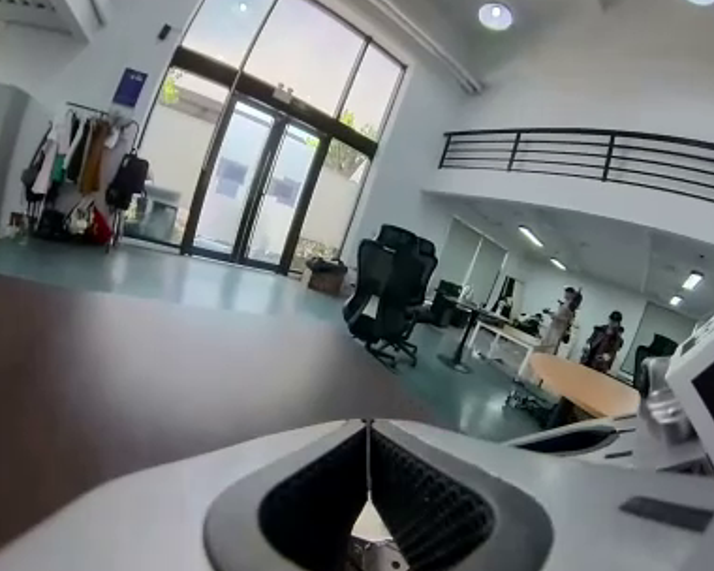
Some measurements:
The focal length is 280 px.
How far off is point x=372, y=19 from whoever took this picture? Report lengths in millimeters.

About 3533 millimeters.

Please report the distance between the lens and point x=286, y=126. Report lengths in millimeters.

Somewhere near 3809 millimeters.

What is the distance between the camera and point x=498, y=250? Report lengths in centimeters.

The camera is 658.6 centimeters from point x=498, y=250.

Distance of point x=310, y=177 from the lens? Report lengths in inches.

The camera is 168.5 inches from point x=310, y=177.

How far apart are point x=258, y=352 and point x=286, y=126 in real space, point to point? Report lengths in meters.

My estimate is 4.249 meters.

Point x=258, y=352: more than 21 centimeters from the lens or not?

Yes

